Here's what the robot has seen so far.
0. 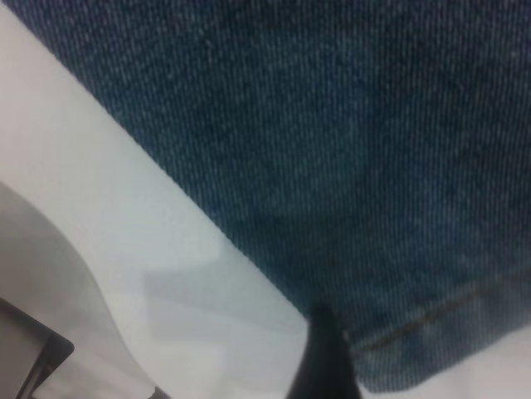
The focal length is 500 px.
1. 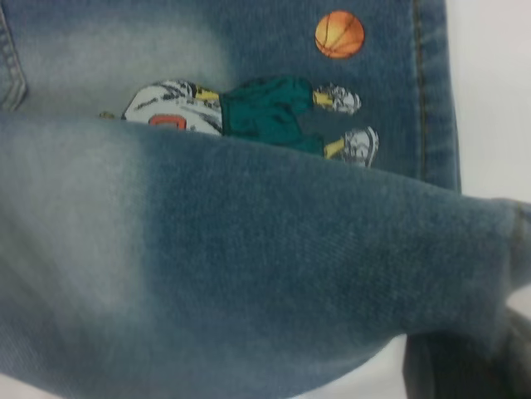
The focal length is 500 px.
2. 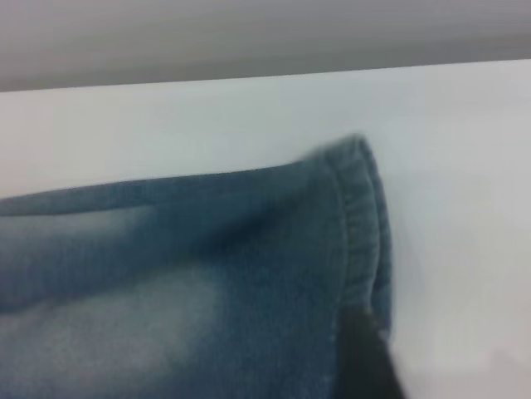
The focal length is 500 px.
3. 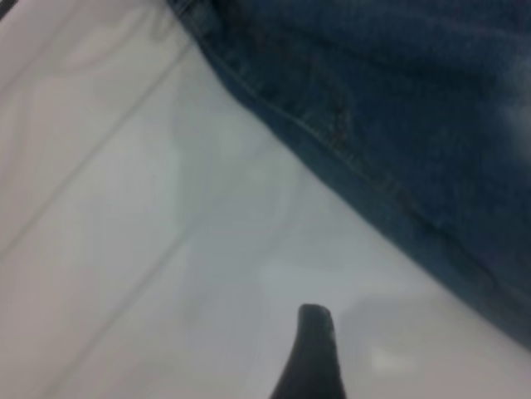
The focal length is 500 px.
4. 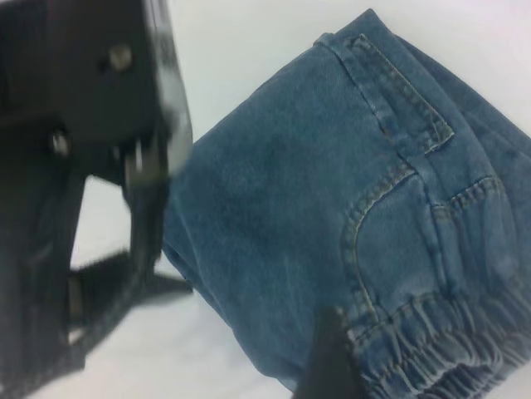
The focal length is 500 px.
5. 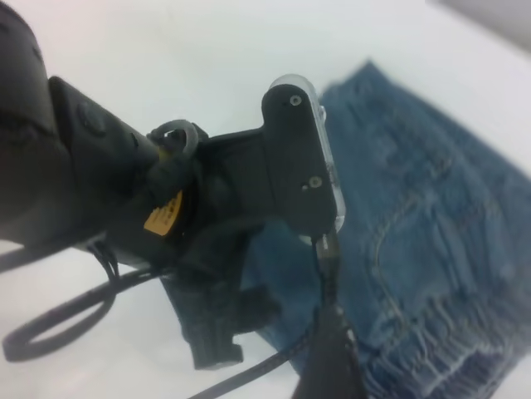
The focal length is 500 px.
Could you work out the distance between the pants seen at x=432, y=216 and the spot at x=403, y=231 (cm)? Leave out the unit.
2.7
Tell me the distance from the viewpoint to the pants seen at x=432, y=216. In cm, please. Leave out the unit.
39.8
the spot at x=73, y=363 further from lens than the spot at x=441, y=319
Yes
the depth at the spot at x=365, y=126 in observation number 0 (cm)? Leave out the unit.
10.6
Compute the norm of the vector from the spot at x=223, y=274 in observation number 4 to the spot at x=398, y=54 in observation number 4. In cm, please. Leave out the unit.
20.9
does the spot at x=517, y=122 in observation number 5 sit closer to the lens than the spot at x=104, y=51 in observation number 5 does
Yes
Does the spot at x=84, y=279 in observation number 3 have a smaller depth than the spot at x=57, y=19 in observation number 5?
Yes
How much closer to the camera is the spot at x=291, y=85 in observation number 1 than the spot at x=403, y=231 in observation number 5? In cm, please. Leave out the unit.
9.6
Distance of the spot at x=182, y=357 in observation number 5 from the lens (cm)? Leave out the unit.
43.2
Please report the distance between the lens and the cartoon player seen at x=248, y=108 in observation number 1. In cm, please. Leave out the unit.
30.0
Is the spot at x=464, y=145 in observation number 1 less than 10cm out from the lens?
No
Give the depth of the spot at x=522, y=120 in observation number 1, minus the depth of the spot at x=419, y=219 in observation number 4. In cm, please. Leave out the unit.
-5.1
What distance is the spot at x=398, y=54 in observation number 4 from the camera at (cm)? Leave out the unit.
38.0
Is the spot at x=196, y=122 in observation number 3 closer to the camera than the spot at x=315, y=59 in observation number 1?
No
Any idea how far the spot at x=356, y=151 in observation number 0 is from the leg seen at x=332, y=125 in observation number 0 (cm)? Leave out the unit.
0.8
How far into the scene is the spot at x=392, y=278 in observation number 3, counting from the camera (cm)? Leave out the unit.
29.5
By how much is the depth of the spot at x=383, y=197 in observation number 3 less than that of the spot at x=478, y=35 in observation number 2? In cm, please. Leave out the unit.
12.1
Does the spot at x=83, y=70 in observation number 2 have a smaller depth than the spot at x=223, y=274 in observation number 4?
No
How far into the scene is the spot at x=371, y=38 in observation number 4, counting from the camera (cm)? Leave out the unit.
39.2
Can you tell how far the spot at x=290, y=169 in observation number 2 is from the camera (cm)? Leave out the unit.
30.9
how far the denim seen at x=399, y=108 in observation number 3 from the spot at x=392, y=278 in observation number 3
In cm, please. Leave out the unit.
10.2
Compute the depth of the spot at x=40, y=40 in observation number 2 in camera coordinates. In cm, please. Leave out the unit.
42.9
